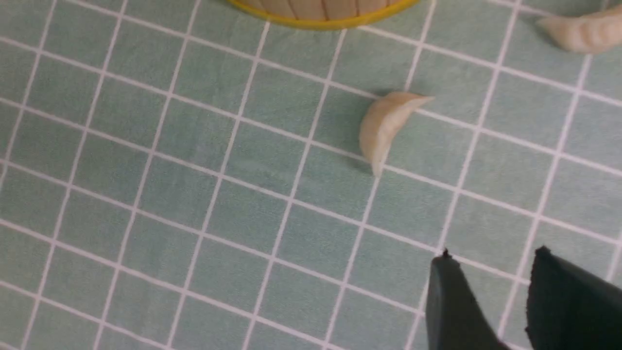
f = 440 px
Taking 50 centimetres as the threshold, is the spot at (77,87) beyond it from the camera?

Nope.

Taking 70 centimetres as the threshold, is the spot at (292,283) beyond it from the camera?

Nope.

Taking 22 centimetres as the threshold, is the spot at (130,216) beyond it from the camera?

Yep.

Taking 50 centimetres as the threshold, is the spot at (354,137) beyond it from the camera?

Nope.

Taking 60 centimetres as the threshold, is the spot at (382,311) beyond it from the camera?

Nope.

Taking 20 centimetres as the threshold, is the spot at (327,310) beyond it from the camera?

Yep.

